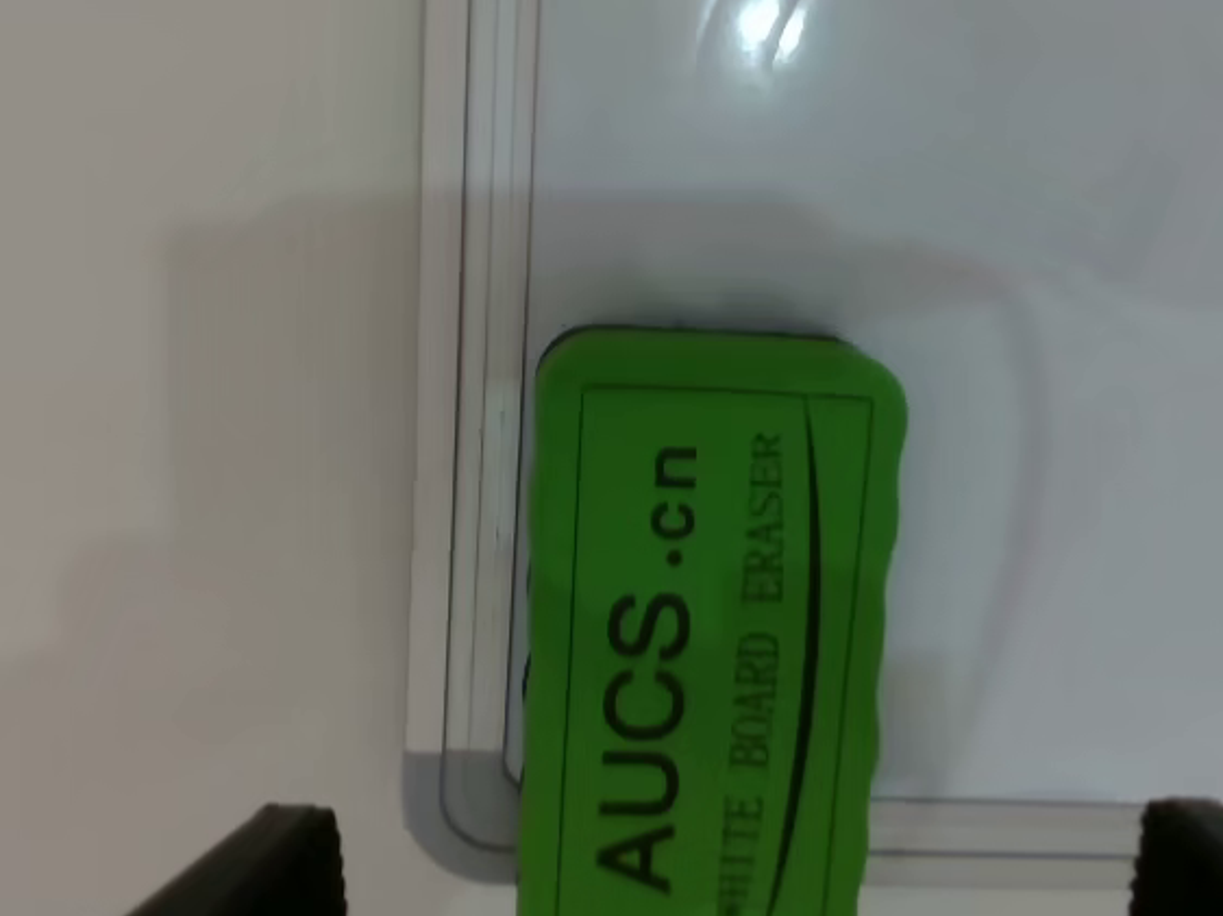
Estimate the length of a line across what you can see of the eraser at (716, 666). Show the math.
Actual span ≈ 5.5 cm
Edge pixels: (533, 658), (878, 674)
Span in pixels = √((878 - 533)² + (674 - 658)²) = 345 px
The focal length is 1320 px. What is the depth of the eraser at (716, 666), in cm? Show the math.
Depth = focal length × actual span / span in pixels = 1320 × 5.5 / 345 = 21.0 cm
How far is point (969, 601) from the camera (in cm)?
24.3
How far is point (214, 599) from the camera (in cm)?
22.8
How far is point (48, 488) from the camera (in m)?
0.22
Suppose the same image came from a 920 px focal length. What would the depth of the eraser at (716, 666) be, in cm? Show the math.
Depth = focal length × actual span / span in pixels = 920 × 5.5 / 345 = 14.7 cm
